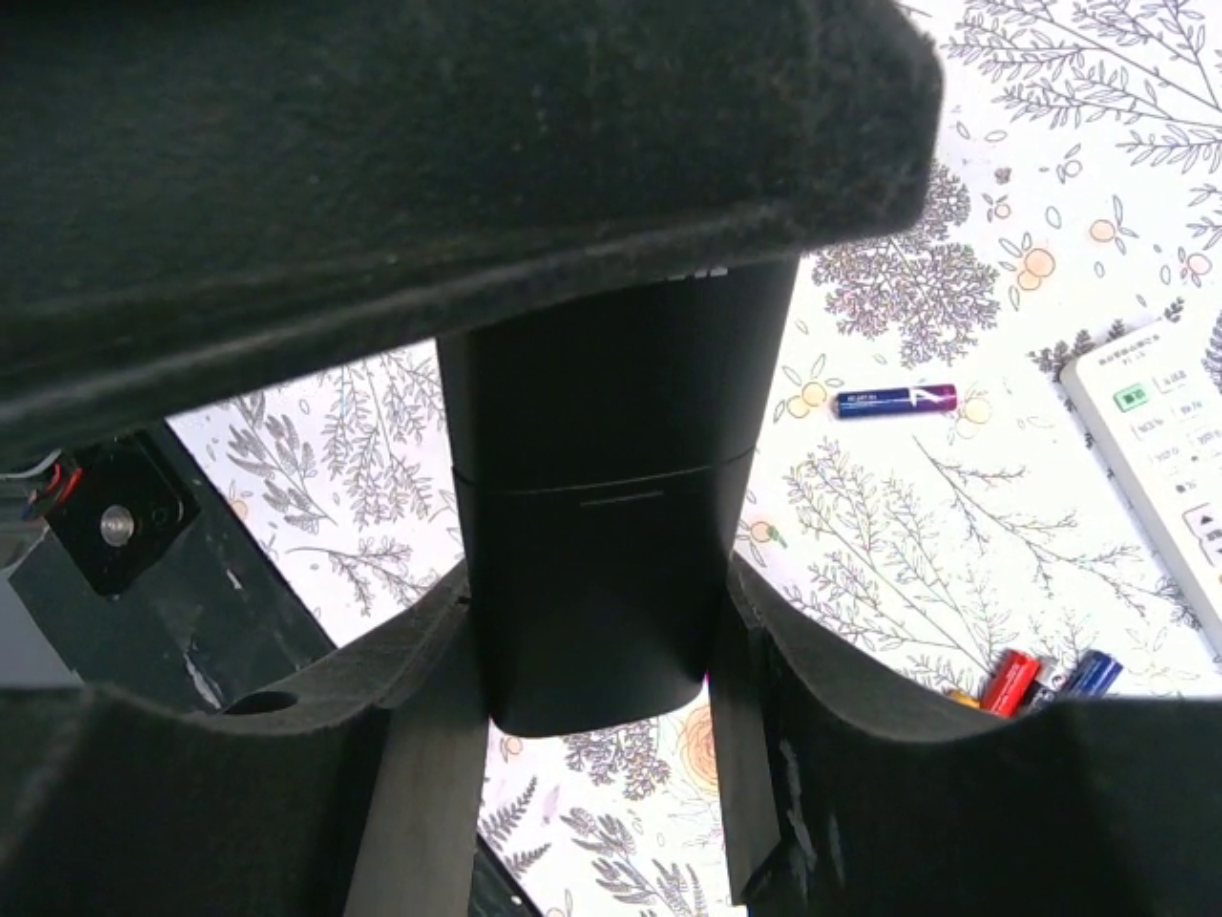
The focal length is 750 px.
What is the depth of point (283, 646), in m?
0.35
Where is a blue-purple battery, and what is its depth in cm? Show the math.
Position in the image: (913, 400)
Edges: (835, 405), (955, 397)
Size in pixels = √((955 - 835)² + (405 - 397)²) = 120 px
True size ≈ 4.4 cm
Distance = focal length × true size / size in pixels = 750 × 4.4 / 120 = 27.5 cm
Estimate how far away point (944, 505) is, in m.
0.28
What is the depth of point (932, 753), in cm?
4.4
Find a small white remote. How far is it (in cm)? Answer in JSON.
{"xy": [1142, 392], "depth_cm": 25.1}
